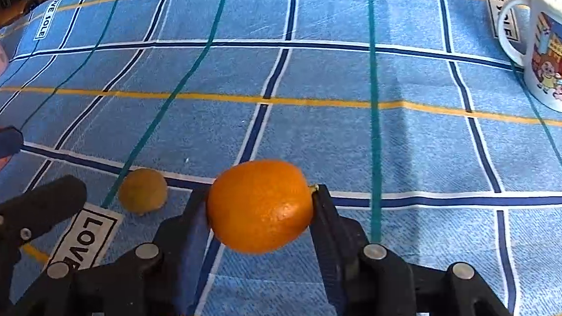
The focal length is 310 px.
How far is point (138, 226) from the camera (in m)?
0.155
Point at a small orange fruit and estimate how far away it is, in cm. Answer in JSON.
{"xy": [260, 201], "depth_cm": 9.8}
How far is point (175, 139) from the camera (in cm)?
20.4
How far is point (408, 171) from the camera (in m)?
0.157
